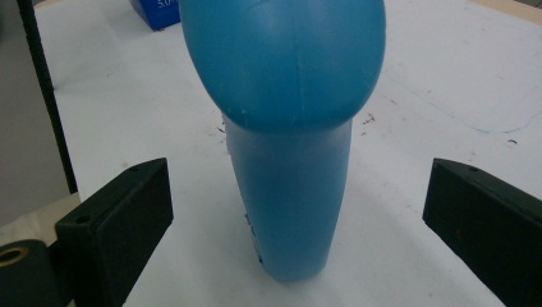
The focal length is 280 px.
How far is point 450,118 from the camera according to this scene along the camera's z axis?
0.802ft

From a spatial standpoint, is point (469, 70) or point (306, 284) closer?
point (306, 284)

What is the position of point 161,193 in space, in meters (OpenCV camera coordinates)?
(-0.034, 0.013, 0.086)

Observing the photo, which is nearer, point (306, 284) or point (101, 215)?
point (101, 215)

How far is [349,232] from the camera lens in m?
0.190

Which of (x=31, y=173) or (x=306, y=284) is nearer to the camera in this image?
(x=306, y=284)

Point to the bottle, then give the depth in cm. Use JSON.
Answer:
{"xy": [289, 128], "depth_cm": 6.0}

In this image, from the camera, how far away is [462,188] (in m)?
0.080

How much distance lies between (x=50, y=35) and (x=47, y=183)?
872mm

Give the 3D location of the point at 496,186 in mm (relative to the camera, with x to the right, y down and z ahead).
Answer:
(61, 9, 74)

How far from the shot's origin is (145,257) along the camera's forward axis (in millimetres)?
76

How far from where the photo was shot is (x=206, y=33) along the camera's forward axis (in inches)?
2.37

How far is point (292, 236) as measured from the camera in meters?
0.114

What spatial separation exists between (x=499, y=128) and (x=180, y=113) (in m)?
0.286

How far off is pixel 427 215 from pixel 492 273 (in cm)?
2.6

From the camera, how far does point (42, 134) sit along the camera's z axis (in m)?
1.198

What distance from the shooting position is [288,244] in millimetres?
122

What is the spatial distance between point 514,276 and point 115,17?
0.515m
